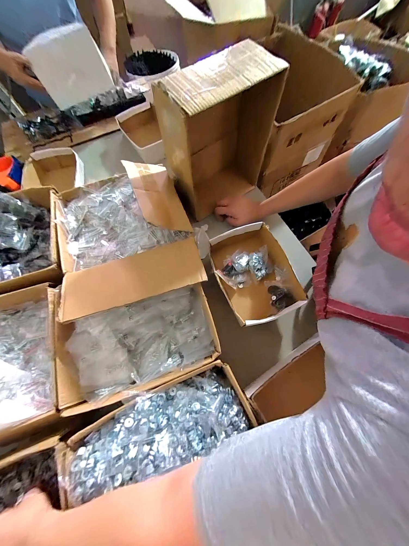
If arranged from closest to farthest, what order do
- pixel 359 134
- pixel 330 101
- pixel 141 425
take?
pixel 141 425 < pixel 330 101 < pixel 359 134

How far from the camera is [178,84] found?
13.90 inches

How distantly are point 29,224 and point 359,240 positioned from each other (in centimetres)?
81.0

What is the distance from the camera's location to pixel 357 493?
0.374ft

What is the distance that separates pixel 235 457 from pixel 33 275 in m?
0.537

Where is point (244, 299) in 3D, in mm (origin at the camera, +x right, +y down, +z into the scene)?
(103, 67, 489)

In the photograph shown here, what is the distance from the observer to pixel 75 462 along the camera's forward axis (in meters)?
0.315

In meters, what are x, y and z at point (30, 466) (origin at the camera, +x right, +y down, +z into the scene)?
(-0.361, 0.400, 0.397)

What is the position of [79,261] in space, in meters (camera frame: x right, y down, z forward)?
(-0.317, -0.029, 0.485)

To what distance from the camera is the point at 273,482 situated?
15.1cm

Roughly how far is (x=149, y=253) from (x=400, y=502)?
0.445 metres

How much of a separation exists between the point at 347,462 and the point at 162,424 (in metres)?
0.298

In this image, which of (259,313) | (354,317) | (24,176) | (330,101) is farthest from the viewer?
(24,176)

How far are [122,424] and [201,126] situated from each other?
2.154 feet

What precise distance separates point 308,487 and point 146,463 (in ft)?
0.908

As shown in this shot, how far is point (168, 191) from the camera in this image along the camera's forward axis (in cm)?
48.7

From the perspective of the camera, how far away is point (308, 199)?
0.473m

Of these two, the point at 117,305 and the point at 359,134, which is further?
the point at 359,134

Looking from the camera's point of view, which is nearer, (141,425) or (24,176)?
(141,425)

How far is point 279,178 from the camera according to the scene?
2.469 ft

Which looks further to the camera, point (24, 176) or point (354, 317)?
point (24, 176)

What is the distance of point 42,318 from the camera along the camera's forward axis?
1.505ft

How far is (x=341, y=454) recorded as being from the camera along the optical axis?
0.129 meters
